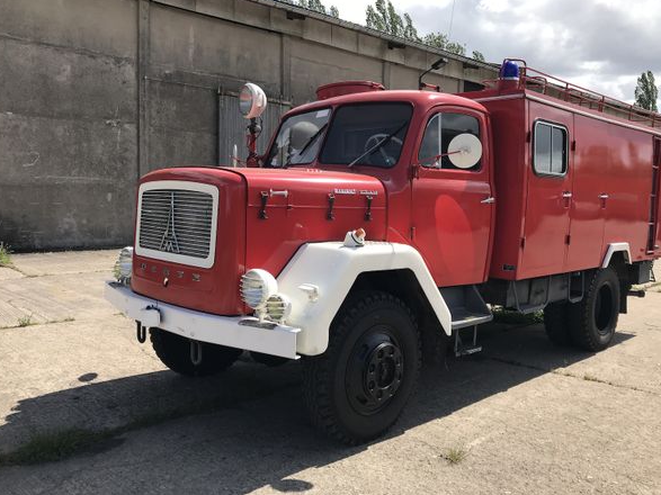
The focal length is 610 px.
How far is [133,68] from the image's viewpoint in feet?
41.4

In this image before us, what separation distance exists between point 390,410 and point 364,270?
3.32 ft

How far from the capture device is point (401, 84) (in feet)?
61.0

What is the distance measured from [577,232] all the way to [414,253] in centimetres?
265

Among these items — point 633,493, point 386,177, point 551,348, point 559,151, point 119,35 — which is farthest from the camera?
point 119,35

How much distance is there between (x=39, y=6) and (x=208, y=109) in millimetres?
3877

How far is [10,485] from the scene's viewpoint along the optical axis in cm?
340

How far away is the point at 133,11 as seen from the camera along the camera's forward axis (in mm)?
12542

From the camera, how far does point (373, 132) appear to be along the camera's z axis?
470 centimetres

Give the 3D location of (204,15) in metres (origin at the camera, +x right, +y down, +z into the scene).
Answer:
(-2.78, -5.12, 13.45)

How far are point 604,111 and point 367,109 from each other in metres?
3.21

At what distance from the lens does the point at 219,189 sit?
11.8ft

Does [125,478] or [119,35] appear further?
[119,35]

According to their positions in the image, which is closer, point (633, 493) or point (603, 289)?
point (633, 493)

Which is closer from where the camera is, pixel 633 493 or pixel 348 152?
pixel 633 493

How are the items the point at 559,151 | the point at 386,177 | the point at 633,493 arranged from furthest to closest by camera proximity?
the point at 559,151
the point at 386,177
the point at 633,493

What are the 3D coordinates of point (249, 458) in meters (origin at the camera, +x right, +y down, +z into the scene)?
(-0.50, 1.30, 3.77)

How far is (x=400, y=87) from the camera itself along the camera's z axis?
18711mm

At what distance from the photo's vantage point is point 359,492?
335cm

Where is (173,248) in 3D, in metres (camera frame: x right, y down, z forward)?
(-1.03, 0.00, 4.01)

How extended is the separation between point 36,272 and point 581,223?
26.0ft

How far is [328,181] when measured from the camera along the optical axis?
403 centimetres

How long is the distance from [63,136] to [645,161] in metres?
10.1
